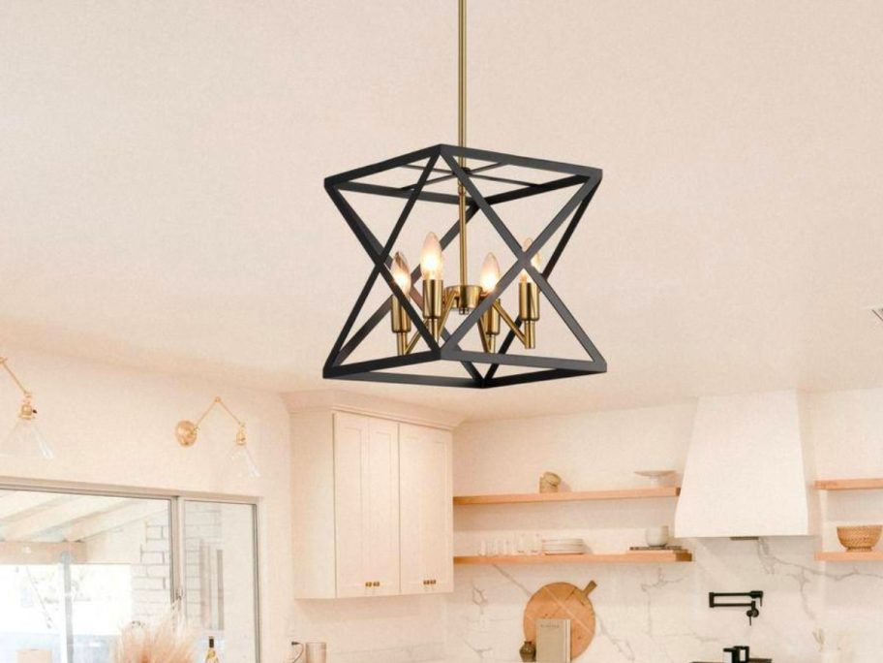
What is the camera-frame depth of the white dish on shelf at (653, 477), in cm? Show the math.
Edges: (635, 474), (678, 474)
True size across the line of sight: about 26.2 cm
Size in pixels = 678 - 635 = 43 px
Focal length: about 1220 px
Depth = focal length * true size / size in pixels = 1220 * 26.2 / 43 = 743.3 cm
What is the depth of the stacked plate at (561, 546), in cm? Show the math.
Edges: (541, 546), (587, 546)
True size across the line of sight: about 28.7 cm
Size in pixels = 587 - 541 = 46 px
Depth = focal length * true size / size in pixels = 1220 * 28.7 / 46 = 761.2 cm
